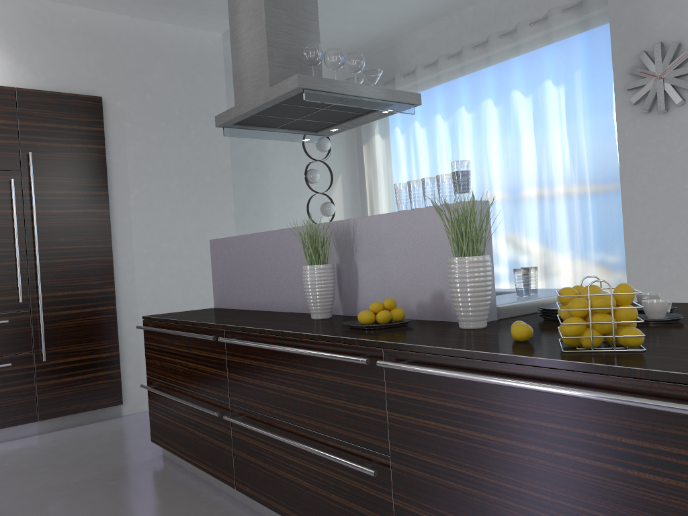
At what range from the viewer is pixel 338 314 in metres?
2.83

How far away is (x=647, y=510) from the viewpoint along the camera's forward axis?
1.24 metres

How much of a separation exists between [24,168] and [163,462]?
235cm

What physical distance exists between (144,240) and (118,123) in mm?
947

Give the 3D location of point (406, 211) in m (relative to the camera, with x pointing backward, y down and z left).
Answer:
(-2.43, -0.19, -0.26)

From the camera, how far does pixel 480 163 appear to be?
5.79 metres

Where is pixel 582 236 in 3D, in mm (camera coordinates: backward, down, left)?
(-5001, -183, -2005)

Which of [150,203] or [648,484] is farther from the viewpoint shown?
[150,203]

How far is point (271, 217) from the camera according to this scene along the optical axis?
6584 millimetres

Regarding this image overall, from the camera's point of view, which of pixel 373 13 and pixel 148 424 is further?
pixel 373 13

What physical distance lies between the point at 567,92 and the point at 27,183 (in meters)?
4.30

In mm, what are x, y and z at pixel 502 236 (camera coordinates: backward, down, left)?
(-5602, -199, -1494)

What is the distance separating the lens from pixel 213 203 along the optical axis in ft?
17.2

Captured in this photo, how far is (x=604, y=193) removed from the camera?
15.8 feet

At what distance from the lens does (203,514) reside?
271cm

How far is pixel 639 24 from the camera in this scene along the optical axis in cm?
446

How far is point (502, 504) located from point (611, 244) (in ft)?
12.3

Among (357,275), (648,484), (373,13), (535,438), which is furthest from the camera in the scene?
(373,13)

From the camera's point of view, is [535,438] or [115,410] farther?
[115,410]

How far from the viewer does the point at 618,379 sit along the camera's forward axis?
1.27 meters

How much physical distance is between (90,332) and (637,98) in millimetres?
4471

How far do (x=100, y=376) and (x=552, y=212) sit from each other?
3.97 metres

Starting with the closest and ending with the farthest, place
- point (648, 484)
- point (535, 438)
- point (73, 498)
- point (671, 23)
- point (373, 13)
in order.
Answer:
point (648, 484) → point (535, 438) → point (73, 498) → point (671, 23) → point (373, 13)
